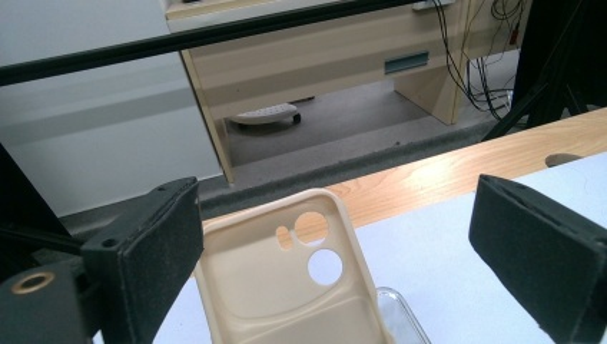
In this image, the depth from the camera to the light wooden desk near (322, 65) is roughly 4 feet.
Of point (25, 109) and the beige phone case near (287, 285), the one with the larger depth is point (25, 109).
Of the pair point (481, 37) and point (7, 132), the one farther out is point (481, 37).
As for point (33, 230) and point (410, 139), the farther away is point (410, 139).
